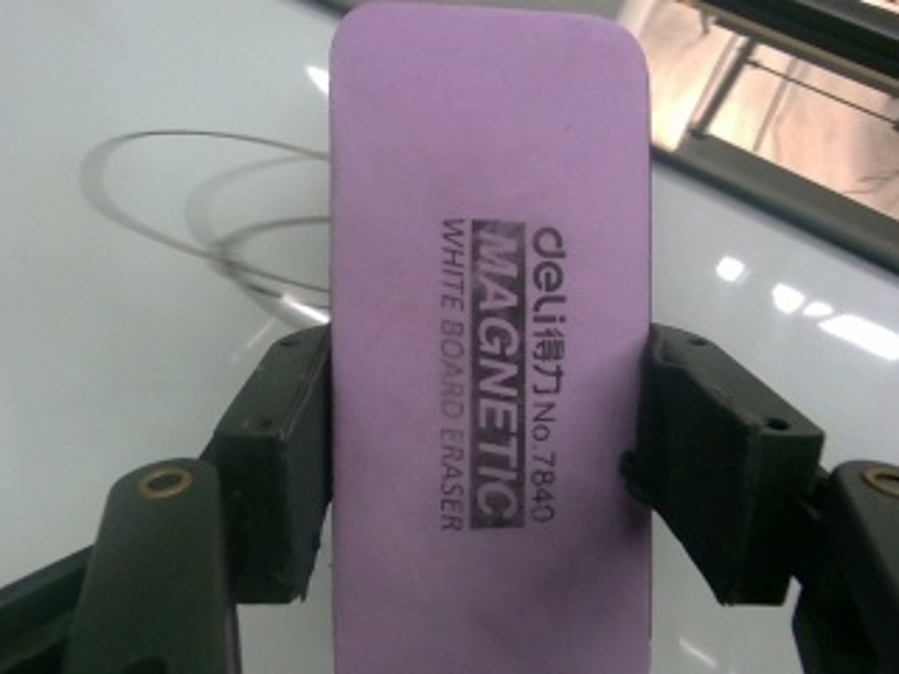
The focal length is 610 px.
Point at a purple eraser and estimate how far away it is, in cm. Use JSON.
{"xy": [493, 276], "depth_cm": 9.3}
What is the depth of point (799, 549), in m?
0.073
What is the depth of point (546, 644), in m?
0.095
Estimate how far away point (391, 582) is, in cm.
9.3
